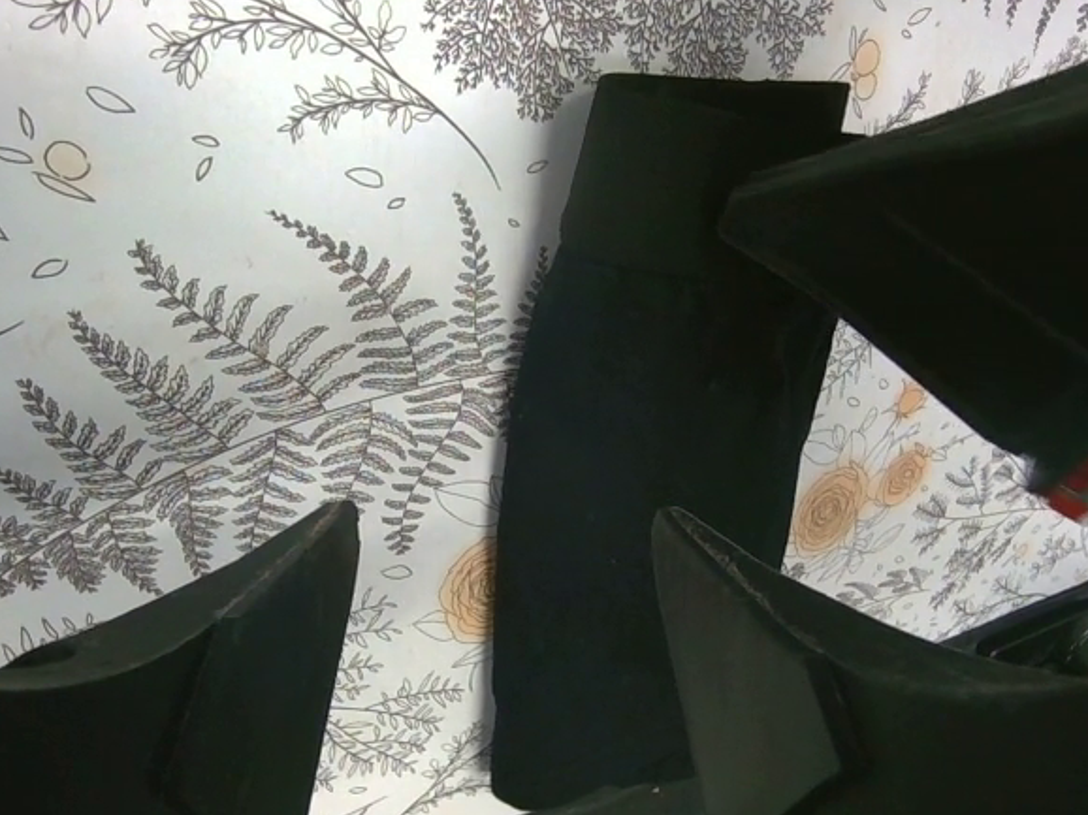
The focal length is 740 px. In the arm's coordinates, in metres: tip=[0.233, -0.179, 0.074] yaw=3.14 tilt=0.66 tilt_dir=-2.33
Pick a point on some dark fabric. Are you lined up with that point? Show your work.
Dark fabric: at (672, 362)
Spot straight below the gripper: (403, 425)
Offset right in the image ≈ 0.066 m
Offset up in the image ≈ 0.015 m
Image right, in the arm's axes = (cos(yaw), sin(yaw)) = (cos(3.14), sin(3.14)) = (-1.000, 0.002)
Image up, in the arm's axes = (-sin(yaw), cos(yaw)) = (-0.002, -1.000)
Move = offset right × image right + offset up × image up = 0.066 × (-1.000, 0.002) + 0.015 × (-0.002, -1.000) = (-0.066, -0.015) m
Goal = tip + move = (0.233, -0.179) + (-0.066, -0.015) = (0.167, -0.194) m
Length of the move = √((-0.066)² + (-0.015)²) = 0.068 m
Lined up (within 0.02 m)? 0.068 ≥ 0.02, so no
